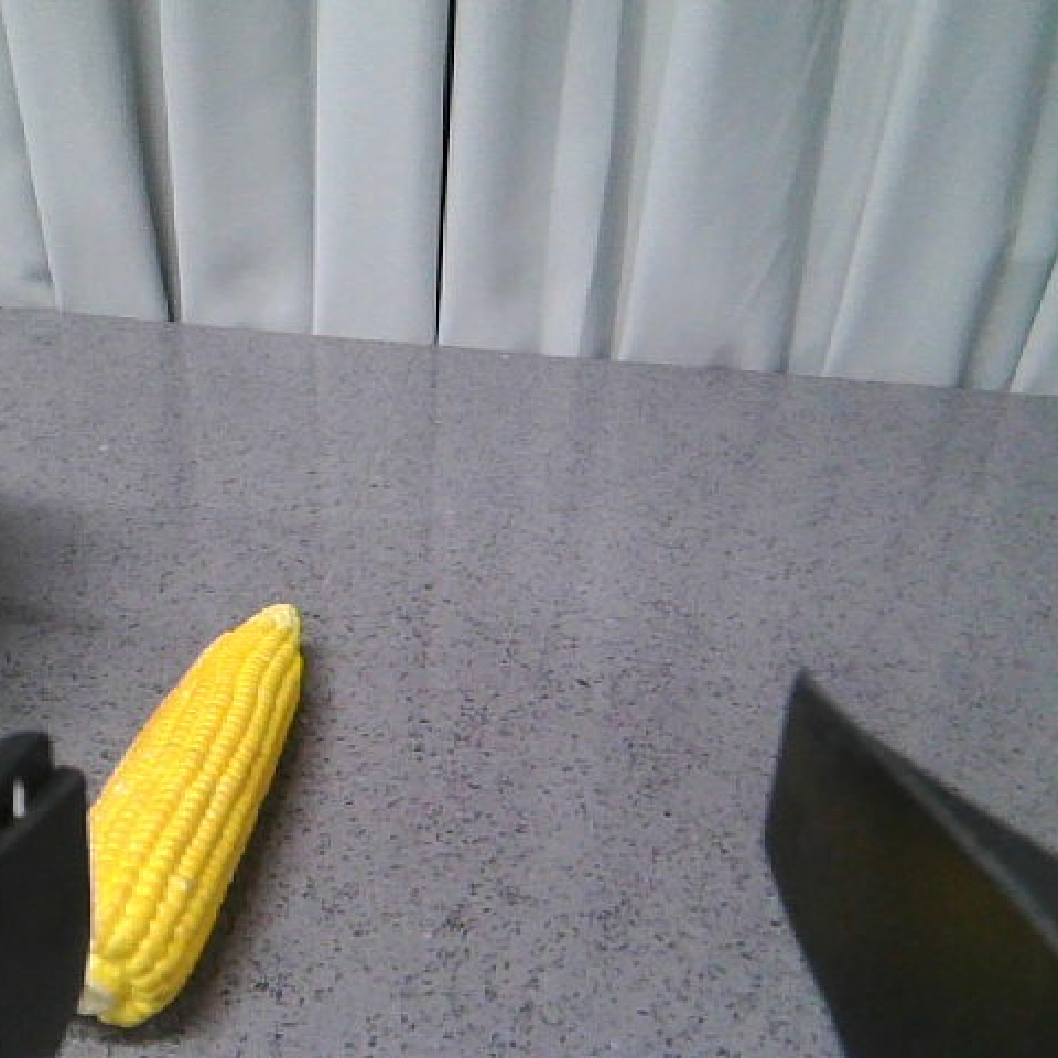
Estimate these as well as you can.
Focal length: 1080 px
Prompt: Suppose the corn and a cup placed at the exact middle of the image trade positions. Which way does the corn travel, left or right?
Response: Right.

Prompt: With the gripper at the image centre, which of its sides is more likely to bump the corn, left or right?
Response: Left.

